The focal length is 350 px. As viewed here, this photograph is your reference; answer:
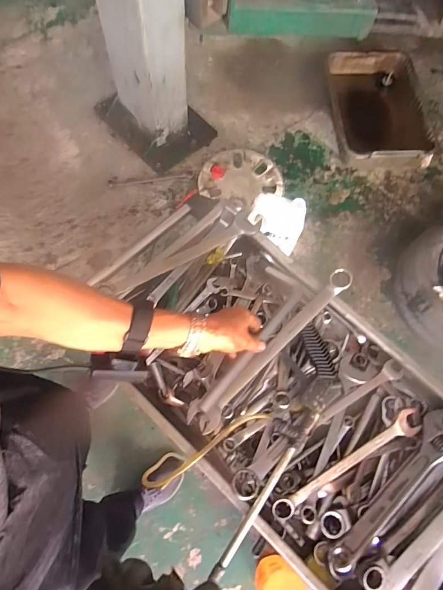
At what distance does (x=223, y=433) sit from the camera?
514mm

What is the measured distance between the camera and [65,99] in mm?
1627

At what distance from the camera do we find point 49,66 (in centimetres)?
168.9

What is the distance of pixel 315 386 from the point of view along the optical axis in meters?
0.522

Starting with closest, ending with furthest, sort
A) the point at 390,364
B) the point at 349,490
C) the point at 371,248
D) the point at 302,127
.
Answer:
the point at 349,490, the point at 390,364, the point at 371,248, the point at 302,127

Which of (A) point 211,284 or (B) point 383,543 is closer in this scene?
(B) point 383,543

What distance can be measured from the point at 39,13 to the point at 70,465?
216.9cm

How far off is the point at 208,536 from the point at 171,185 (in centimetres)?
136.7

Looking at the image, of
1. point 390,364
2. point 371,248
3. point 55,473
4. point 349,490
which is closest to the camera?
point 55,473

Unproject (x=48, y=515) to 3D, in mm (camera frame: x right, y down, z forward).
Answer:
(-188, 243, 368)

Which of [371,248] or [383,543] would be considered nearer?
[383,543]

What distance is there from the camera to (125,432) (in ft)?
3.766

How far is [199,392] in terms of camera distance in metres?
0.542

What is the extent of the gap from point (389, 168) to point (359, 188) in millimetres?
156

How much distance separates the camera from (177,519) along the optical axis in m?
1.112

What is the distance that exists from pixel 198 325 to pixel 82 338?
0.135m

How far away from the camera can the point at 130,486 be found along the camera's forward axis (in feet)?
3.446

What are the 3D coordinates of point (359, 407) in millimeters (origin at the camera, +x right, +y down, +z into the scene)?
(221, 182, 546)

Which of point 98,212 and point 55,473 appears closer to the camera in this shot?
point 55,473

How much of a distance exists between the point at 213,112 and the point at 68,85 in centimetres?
66.3

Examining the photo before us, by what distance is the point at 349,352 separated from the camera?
23.41 inches

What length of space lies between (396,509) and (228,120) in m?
1.711

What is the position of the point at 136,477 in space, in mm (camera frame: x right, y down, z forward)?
(-267, 583, 1074)
